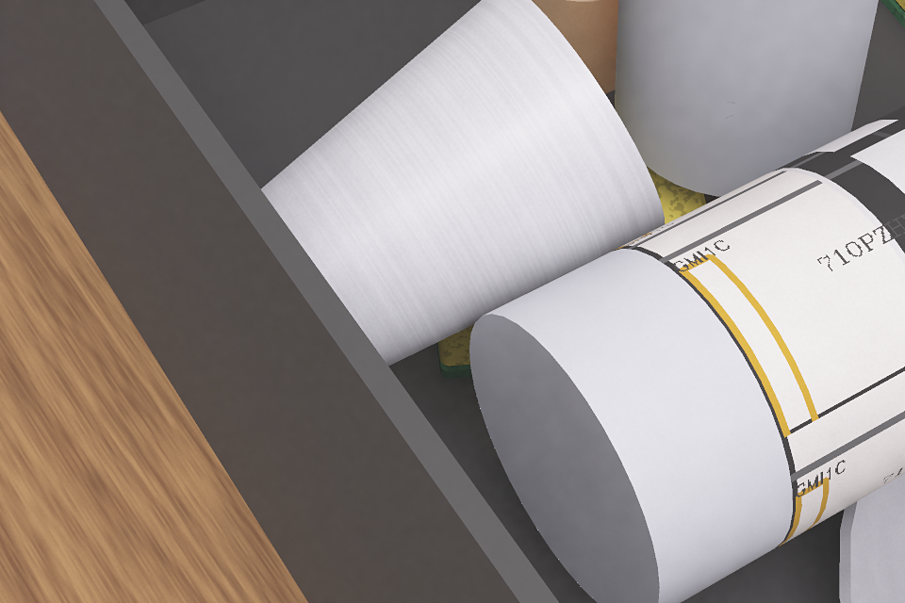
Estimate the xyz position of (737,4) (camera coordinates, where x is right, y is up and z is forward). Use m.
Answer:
(0.077, 0.080, 0.482)

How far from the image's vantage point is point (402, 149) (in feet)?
1.492

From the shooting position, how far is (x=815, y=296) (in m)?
0.435

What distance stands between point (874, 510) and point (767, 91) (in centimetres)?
12.3

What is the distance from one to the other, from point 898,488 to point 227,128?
27.2 cm

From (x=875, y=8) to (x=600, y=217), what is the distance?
0.382ft

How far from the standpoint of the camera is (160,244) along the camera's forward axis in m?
0.499

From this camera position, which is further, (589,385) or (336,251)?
(336,251)

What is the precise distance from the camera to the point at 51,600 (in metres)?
0.532

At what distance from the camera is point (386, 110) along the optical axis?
1.521 feet

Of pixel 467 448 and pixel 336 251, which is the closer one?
pixel 336 251

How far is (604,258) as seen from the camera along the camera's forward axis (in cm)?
45.9

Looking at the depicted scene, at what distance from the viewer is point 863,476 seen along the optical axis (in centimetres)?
44.8

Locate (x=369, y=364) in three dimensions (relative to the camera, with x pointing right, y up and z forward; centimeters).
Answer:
(-1.8, -1.3, 37.6)

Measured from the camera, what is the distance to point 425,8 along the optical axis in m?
0.684

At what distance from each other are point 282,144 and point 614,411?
0.848ft
